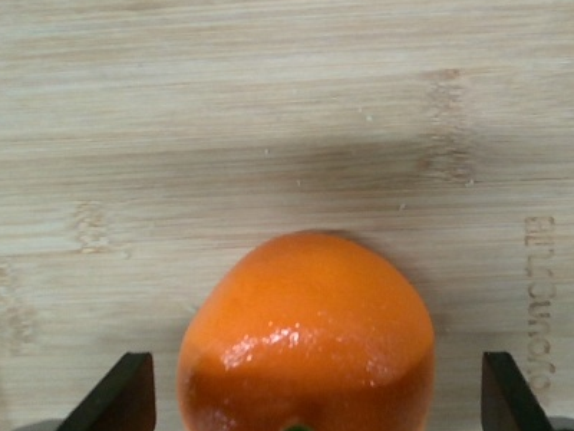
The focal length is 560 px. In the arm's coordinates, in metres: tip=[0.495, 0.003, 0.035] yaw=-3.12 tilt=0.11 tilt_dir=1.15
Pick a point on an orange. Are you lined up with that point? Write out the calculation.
Orange: at (307, 357)
Going straight down, the gripper lands at: (319, 364)
Offset right in the image: about -0.001 m
Offset up in the image: about 0.016 m
Image right, in the arm's axes = (cos(yaw), sin(yaw)) = (cos(-3.12), sin(-3.12)) = (-1.000, -0.022)
Image up, in the arm's axes = (-sin(yaw), cos(yaw)) = (0.022, -1.000)
Move = offset right * image right + offset up * image up = -0.001 * (-1.000, -0.022) + 0.016 * (0.022, -1.000) = (0.001, -0.016) m
Target = tip + move = (0.495, 0.003) + (0.001, -0.016) = (0.496, -0.013) m
Length of the move = sqrt(0.001^2 + (-0.016)^2) = 0.016 m
Lined up (within 0.02 m)? 0.016 < 0.02, so yes
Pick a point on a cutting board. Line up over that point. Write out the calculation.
Cutting board: at (131, 132)
Going straight down, the gripper lands at: (319, 364)
Offset right in the image: about -0.065 m
Offset up in the image: about 0.065 m
Image right, in the arm's axes = (cos(yaw), sin(yaw)) = (cos(-3.12), sin(-3.12)) = (-1.000, -0.022)
Image up, in the arm's axes = (-sin(yaw), cos(yaw)) = (0.022, -1.000)
Move = offset right * image right + offset up * image up = -0.065 * (-1.000, -0.022) + 0.065 * (0.022, -1.000) = (0.066, -0.064) m
Target = tip + move = (0.495, 0.003) + (0.066, -0.064) = (0.561, -0.061) m
Length of the move = sqrt(0.066^2 + (-0.064)^2) = 0.092 m
Lined up before the move (within 0.02 m)? 0.092 >= 0.02, so no
